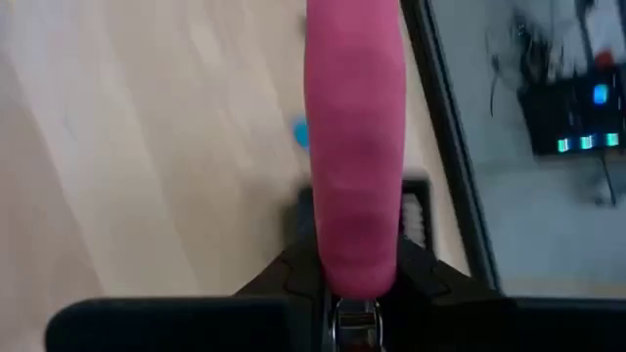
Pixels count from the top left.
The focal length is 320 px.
the camera and point (210, 203) less than 310 millimetres apart? (yes/no)
Yes.
Depth reading at the pink handles at pixel (353, 264)?
66 millimetres.
Which is at a greater distance from the camera, point (508, 195) or point (136, 261)?
Point (508, 195).
what is distance of point (521, 30) to the camera
2086 millimetres.
distance camera point (92, 283)
173 millimetres.
How long would a straight line from point (483, 225) to point (210, 203) be?
279 millimetres.
